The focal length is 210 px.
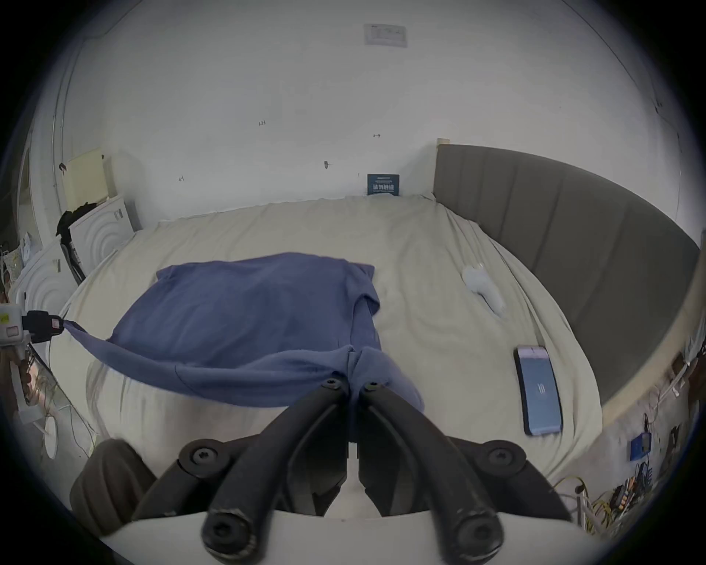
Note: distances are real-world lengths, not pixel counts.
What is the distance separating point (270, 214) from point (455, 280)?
0.780 meters

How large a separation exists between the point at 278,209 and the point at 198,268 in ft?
1.741

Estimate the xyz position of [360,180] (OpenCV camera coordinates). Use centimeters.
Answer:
(4.2, -56.8, 107.2)

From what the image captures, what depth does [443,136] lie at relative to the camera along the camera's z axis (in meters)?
0.910

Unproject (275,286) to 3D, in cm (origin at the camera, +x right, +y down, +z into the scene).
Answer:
(-15.5, 0.8, 40.2)

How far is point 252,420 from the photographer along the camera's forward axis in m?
0.217

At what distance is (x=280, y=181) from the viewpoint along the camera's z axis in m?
1.051

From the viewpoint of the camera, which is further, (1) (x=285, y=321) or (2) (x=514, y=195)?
(2) (x=514, y=195)

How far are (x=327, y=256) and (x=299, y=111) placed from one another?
0.931m

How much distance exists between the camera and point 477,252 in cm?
47.9

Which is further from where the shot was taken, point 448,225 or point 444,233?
point 448,225

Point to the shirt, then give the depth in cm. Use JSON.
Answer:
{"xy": [248, 304], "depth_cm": 37.2}

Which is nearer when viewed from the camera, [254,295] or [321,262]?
[254,295]

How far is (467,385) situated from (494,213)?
0.506 m

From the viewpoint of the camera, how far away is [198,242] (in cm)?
64.6

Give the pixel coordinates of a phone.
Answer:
[537, 389]

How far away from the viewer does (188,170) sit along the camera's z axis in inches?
36.68

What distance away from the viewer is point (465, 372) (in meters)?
0.260

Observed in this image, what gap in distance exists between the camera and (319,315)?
1.149ft
